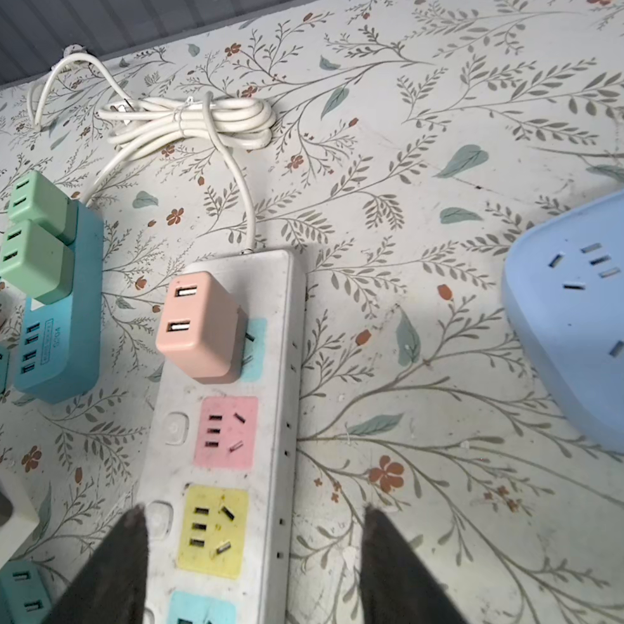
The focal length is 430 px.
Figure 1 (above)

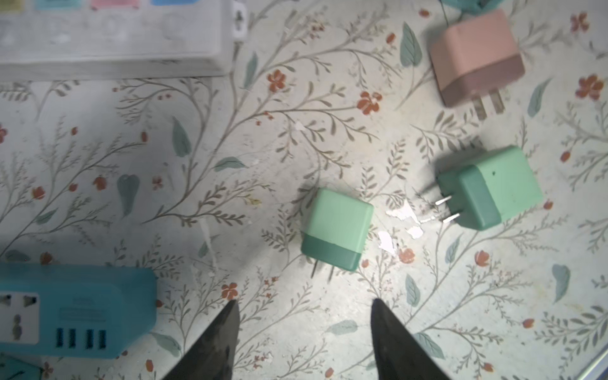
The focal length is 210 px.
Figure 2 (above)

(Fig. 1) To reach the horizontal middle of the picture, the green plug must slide right.
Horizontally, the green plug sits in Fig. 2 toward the right.
